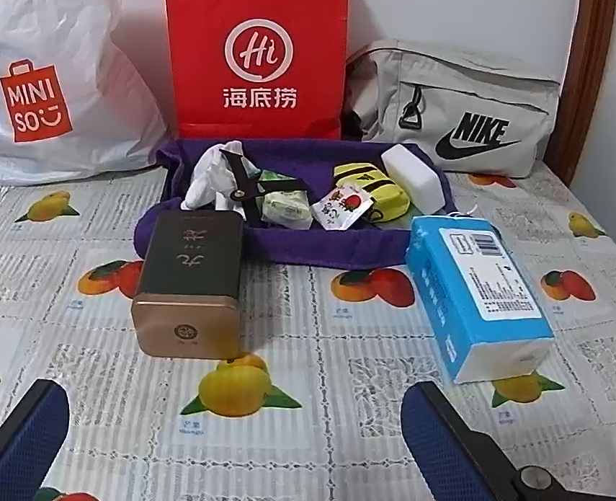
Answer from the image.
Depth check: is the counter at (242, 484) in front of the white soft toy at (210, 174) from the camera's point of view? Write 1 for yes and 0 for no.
1

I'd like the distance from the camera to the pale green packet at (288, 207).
45.3 centimeters.

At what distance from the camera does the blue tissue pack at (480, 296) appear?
34.6 centimeters.

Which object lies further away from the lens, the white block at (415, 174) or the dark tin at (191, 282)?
The white block.

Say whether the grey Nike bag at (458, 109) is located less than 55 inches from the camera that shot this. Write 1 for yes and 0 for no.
1

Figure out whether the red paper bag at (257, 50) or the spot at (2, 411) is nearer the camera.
The spot at (2, 411).

